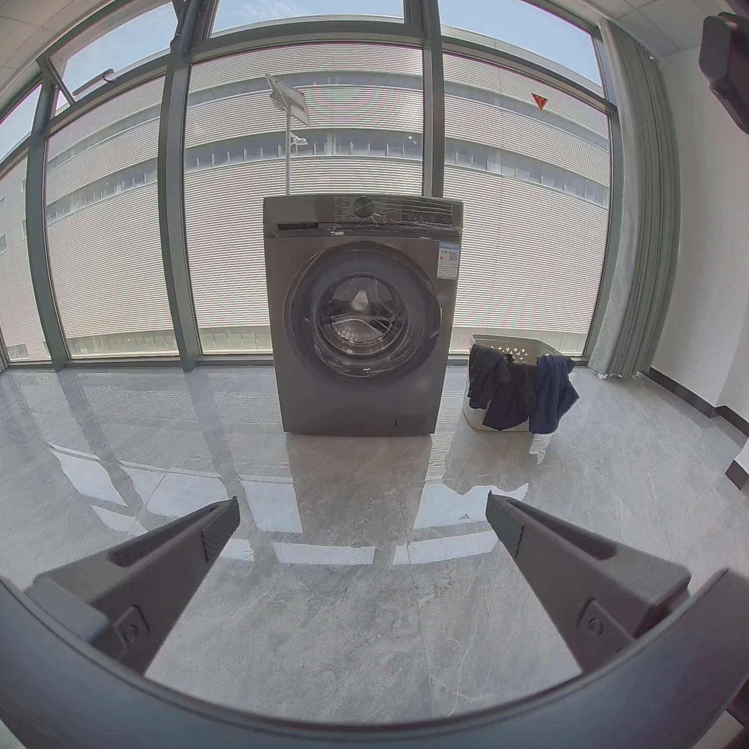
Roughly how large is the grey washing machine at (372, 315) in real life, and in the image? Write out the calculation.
Actual span ≈ 58.3 cm
Endpoints: (270, 314), (452, 316)
Span in pixels = sqrt((452 - 270)^2 + (316 - 314)^2) = 182 px
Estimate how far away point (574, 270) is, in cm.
149.9
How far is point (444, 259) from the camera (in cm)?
73.7
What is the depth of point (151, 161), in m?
1.113
